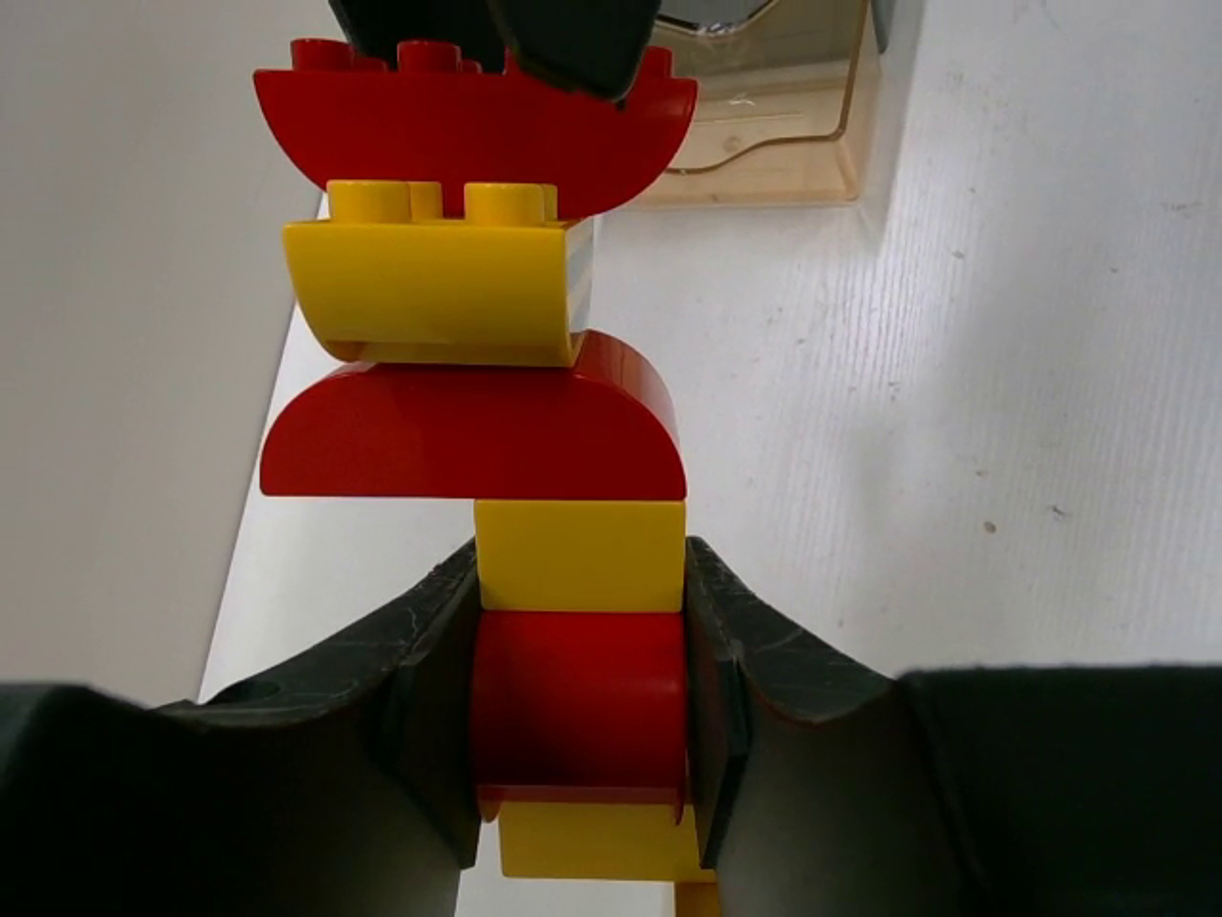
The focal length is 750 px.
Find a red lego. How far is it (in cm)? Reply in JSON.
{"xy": [447, 123], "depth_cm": 10.5}
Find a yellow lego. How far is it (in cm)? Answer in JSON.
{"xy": [401, 285], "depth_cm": 8.5}
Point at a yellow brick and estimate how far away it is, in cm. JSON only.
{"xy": [548, 839], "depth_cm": 12.3}
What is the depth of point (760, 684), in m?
0.073
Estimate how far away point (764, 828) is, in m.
0.058
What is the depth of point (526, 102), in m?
0.104
